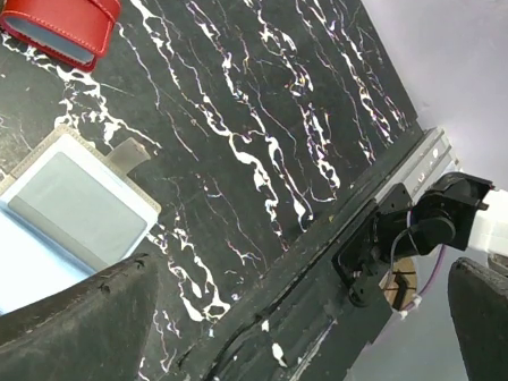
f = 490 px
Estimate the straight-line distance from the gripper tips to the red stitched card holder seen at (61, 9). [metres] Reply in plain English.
Around 0.334 m to the red stitched card holder seen at (61, 9).
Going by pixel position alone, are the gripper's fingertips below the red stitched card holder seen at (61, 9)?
Yes.
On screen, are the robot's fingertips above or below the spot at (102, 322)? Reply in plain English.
In the photo, the robot's fingertips are above the spot at (102, 322).
